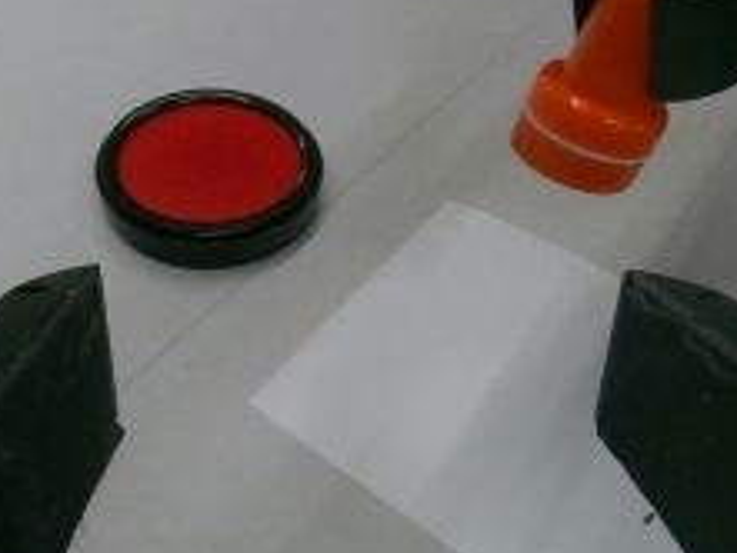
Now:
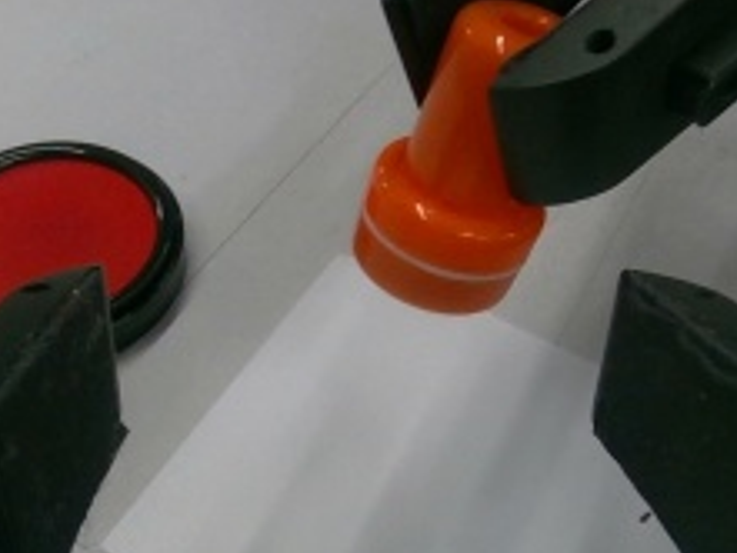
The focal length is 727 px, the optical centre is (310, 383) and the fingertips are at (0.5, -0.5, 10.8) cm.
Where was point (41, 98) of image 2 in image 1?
[200, 58]
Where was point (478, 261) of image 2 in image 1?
[616, 146]
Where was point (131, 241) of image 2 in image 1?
[280, 171]
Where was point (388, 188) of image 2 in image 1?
[550, 89]
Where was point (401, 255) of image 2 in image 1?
[557, 140]
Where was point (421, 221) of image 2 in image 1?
[576, 111]
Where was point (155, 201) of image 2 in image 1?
[300, 142]
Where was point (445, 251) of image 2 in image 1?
[592, 135]
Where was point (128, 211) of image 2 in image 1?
[277, 148]
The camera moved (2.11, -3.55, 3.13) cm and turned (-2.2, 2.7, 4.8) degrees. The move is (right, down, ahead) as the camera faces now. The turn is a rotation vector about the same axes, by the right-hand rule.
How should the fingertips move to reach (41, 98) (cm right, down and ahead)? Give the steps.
In image 1: (200, 58)
Lens distortion: small
Without the rotation = (200, 58) rotated by (2.2, -2.7, -4.8) degrees = (134, 33)
Parallax in x = 134 - 41 = 93 px
Pixels from centre = 134 - 310 = -176 px
Depth = (focal length · move right - pixels from centre · move ahead) / parallax = (727 · 2.11 - (-176) · 3.13) / 93 = (1533.97 - (-550.88)) / 93 = 2084.85 / 93 = 22.4 cm
Right of the camera ≈ -8.4 cm
Down from the camera ≈ -8.9 cm
Offset = (right, down, depth) - fingertips = (-8.4, -8.9, 22.4) - (0.5, -0.5, 10.8) = (-8.9, -8.4, 11.6) cm
Would the fingertips close on that exact spot? no
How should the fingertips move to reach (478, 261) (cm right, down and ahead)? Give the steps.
In image 1: (616, 146)
Lens distortion: small
Without the rotation = (616, 146) rotated by (2.2, -2.7, -4.8) degrees = (559, 96)
Parallax in y = 96 - 261 = -165 px
Pixels from centre = 96 - 383 = -287 px
Depth = (focal length · move down - pixels from centre · move ahead) / parallax = (727 · (-3.55) - (-287) · 3.13) / (-165) = (-2580.85 - (-898.31)) / (-165) = -1682.54 / (-165) = 10.2 cm
Right of the camera = (x - centre x) · depth / focal length = (478 - 310) · 10.2 / 727 = 2.4 cm
Down from the camera = (y - centre y) · depth / focal length = (261 - 383) · 10.2 / 727 = -1.7 cm
Offset = (right, down, depth) - fingertips = (2.4, -1.7, 10.2) - (0.5, -0.5, 10.8) = (1.9, -1.2, -0.6) cm
Would the fingertips close on that exact spot? maybe
